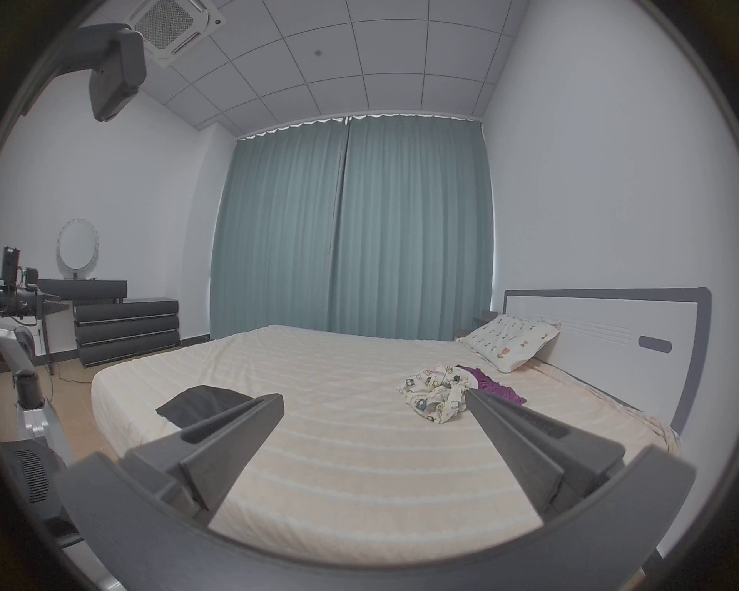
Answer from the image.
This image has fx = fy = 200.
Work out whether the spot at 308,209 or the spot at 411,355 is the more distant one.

The spot at 308,209 is further.

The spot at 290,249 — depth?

The camera is 2.06 m from the spot at 290,249.

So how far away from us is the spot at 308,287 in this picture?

2.04 m or so.

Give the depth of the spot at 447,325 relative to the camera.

About 1.88 m from the camera.

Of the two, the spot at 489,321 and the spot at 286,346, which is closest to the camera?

The spot at 286,346, it seems.

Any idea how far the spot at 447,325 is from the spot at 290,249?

approx 1.82 m

